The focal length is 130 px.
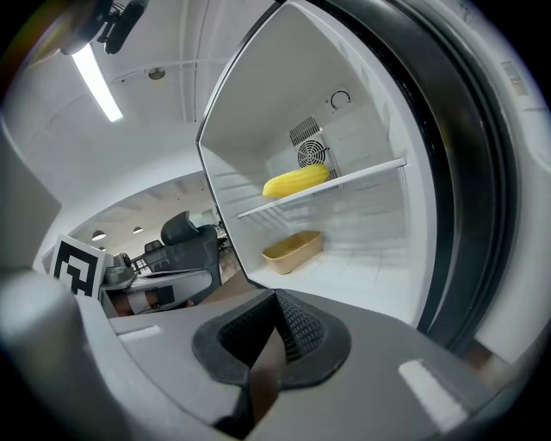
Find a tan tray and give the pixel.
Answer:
[293,249]

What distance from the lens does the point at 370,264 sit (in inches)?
8.73

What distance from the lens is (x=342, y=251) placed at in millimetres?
313

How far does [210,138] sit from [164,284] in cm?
36.3

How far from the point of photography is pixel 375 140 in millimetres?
206

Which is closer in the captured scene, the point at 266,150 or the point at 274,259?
the point at 274,259

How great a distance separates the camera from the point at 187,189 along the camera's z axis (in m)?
3.37

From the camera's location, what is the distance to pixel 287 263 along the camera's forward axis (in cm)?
30.3

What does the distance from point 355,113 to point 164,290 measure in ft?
1.43

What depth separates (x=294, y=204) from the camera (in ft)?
1.39

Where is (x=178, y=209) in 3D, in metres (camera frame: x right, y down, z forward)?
(-2.823, -0.330, 3.244)

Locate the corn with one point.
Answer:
[294, 183]

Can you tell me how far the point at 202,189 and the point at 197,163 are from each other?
1559 millimetres

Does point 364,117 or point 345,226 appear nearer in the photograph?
point 364,117

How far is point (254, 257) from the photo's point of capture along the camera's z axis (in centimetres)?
37.8

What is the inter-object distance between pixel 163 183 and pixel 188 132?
1.21m

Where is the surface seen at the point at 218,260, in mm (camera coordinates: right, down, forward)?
(-333, 227, 695)

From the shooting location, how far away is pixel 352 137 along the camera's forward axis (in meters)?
0.24

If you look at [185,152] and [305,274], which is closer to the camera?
[305,274]
